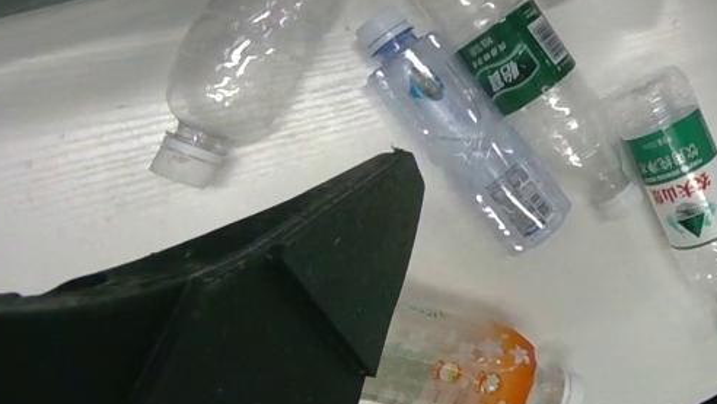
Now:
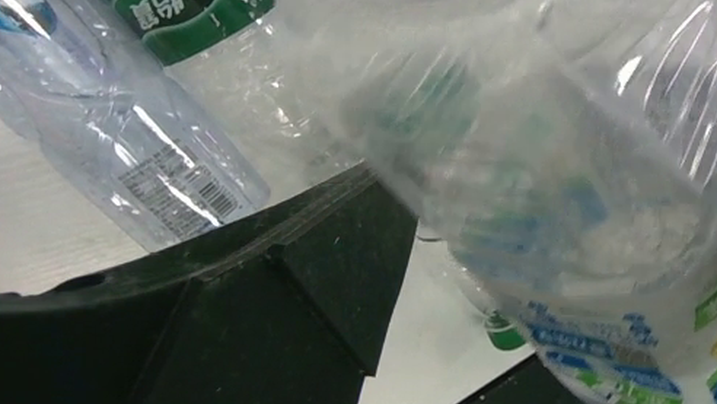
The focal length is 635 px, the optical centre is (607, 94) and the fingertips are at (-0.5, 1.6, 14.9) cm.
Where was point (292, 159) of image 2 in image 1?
[581, 181]
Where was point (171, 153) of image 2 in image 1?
[514, 172]
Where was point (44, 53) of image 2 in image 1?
[439, 111]
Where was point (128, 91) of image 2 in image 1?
[486, 133]
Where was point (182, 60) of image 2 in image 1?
[516, 111]
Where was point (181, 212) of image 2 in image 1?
[517, 214]
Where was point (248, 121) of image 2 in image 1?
[552, 155]
